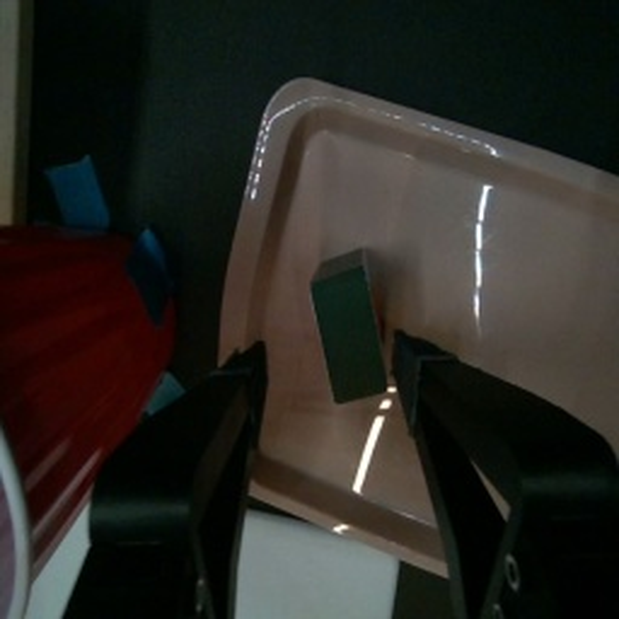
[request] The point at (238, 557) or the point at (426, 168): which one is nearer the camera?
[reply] The point at (238, 557)
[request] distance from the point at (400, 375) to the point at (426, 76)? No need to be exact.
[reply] About 90 mm
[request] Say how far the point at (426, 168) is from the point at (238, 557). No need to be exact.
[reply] About 128 mm
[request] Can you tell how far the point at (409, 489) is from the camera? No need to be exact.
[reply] About 187 mm
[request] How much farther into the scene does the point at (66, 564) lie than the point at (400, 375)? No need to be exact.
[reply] About 96 mm
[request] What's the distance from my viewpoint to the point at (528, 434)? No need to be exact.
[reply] About 77 mm
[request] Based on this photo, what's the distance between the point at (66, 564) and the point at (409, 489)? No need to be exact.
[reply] About 216 mm
